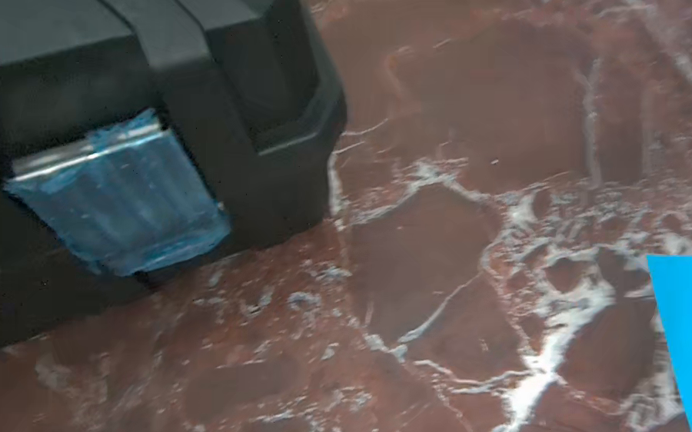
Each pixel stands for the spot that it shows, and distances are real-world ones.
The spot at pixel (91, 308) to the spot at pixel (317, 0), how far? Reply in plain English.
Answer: About 23.3 centimeters apart.
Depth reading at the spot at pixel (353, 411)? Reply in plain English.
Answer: Around 28.5 centimeters.
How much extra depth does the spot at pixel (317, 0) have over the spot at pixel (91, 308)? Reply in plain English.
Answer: Something like 9.2 centimeters.
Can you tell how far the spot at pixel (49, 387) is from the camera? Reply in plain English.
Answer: Approximately 30.5 centimeters.
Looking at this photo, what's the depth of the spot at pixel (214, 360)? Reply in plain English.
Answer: 30.2 centimeters or so.
